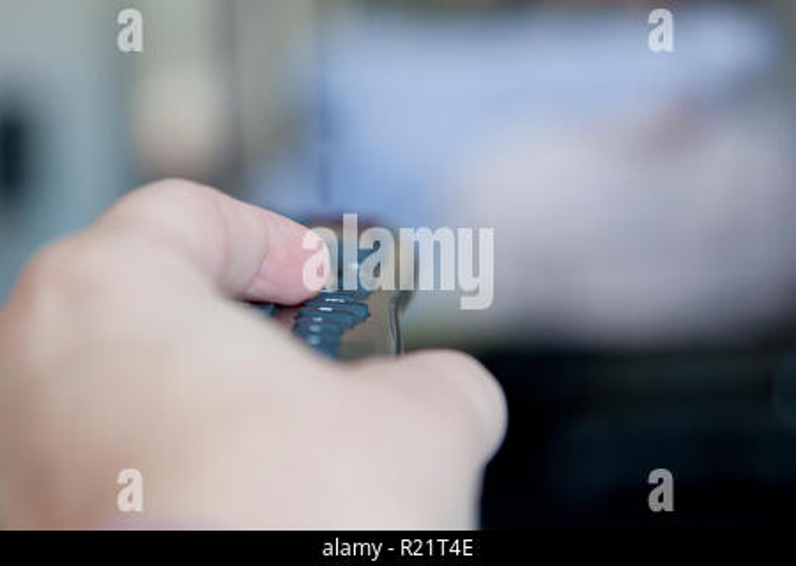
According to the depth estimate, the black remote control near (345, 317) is four hundred sixty-three millimetres from the camera.
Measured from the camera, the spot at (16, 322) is three hundred eighty-seven millimetres away.
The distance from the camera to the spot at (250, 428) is three hundred forty-six millimetres.
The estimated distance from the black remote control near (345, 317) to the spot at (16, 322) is one hundred twelve millimetres.
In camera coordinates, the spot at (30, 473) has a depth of three hundred sixty-three millimetres.
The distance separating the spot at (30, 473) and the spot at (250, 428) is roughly sixty millimetres.
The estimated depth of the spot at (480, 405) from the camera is three hundred ninety-three millimetres.
